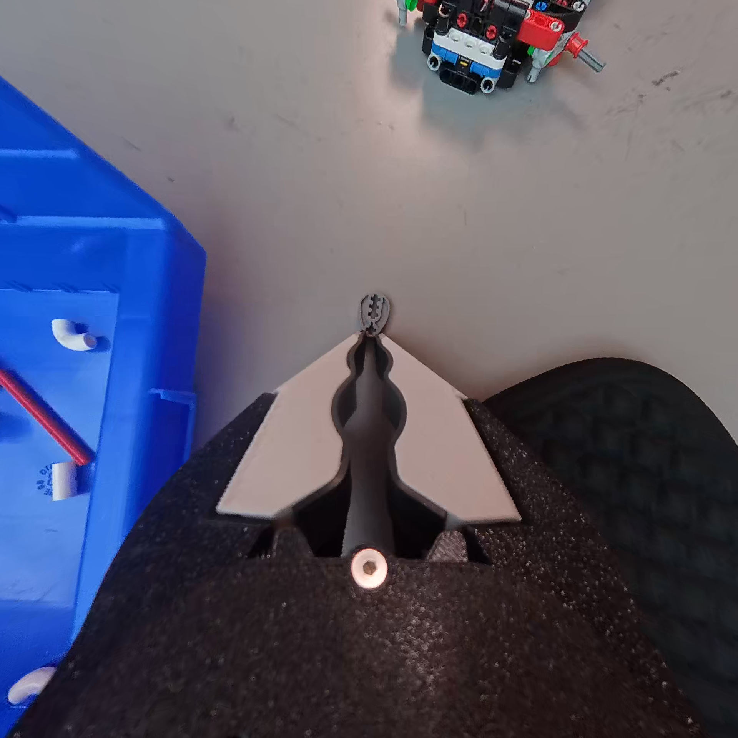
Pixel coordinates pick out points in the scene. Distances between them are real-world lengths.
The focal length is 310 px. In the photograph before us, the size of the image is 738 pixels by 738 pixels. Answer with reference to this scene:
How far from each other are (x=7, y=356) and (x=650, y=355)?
31.8 cm

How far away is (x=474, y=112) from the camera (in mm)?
174

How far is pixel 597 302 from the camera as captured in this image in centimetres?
15.8

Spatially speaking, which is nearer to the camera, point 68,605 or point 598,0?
point 68,605

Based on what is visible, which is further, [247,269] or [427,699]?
[247,269]

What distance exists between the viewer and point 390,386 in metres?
0.101

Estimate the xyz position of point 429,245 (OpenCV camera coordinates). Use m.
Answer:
(0.032, -0.065, 0.163)

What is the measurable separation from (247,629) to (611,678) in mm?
50

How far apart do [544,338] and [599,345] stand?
2.7 cm

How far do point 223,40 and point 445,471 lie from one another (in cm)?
26.3

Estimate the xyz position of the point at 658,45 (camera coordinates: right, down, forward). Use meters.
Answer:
(0.167, -0.187, 0.179)

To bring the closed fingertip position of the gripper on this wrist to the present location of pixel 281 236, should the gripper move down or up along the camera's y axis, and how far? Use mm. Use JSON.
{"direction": "up", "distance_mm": 56}

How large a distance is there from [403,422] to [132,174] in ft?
0.663

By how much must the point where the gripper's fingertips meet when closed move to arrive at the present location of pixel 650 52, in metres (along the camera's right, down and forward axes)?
(0.162, -0.168, 0.026)

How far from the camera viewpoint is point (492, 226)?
6.48 inches

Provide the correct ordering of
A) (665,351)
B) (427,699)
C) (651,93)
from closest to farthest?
(427,699) → (665,351) → (651,93)

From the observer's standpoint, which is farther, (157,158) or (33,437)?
(157,158)

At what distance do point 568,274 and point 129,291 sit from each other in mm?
194

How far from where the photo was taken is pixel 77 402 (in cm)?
15.0

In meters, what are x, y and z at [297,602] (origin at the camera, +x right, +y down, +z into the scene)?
(-0.011, 0.036, 0.048)

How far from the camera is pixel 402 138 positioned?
0.564ft

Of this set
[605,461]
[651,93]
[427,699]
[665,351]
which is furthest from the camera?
[651,93]

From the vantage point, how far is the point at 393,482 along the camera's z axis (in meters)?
0.071

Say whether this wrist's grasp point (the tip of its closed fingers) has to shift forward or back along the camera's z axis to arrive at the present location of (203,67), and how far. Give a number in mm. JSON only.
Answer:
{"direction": "forward", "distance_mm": 26}

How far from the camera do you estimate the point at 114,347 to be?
10.4 centimetres

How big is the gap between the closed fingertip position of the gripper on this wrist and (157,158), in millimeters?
156

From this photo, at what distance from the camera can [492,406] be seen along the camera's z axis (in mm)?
142
